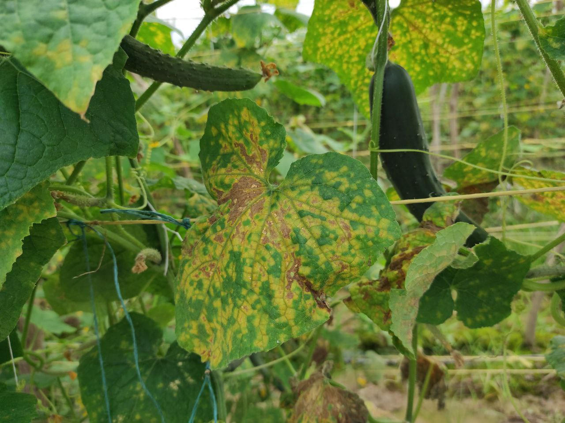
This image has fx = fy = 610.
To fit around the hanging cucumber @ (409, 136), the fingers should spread 5 cm.
